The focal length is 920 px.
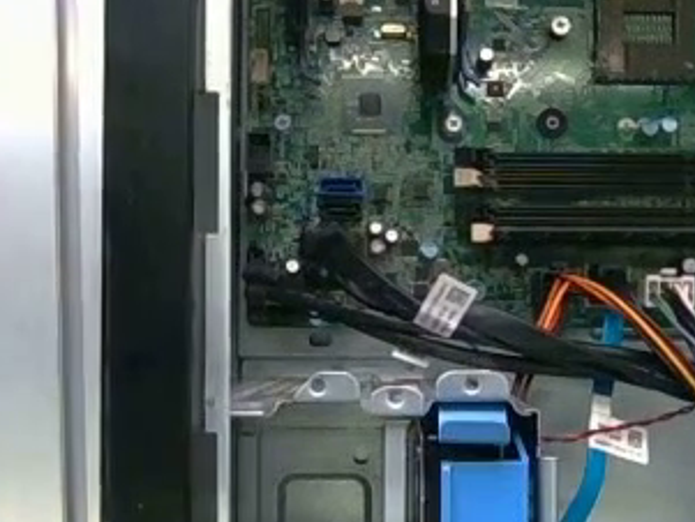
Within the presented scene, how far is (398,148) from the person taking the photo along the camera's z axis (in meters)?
0.36

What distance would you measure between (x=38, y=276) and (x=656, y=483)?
0.27 m

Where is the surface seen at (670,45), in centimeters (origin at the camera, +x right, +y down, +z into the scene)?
(12.6, -8.4, 35.4)

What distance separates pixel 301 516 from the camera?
0.36 metres

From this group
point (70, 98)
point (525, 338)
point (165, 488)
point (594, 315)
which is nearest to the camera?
point (165, 488)

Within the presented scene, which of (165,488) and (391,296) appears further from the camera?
(391,296)

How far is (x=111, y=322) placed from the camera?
201mm

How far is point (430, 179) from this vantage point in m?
0.36

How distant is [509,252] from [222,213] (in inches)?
6.63

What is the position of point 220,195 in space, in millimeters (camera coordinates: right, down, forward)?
(-28, -14, 208)

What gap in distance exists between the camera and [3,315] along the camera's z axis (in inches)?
15.03

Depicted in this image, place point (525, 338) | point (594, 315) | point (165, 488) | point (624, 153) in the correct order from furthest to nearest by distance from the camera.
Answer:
point (624, 153) > point (594, 315) > point (525, 338) > point (165, 488)

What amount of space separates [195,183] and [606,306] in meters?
0.17

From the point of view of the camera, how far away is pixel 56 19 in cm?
38.9

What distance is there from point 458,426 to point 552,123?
0.18 m

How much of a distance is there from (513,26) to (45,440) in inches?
9.84

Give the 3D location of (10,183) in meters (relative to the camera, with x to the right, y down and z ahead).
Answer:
(-0.136, -0.031, 0.385)

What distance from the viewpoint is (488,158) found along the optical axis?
342 millimetres

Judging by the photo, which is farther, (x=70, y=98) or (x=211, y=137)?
(x=70, y=98)

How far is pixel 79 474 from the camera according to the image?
37.7 centimetres

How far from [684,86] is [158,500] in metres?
0.26

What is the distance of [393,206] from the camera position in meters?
0.36
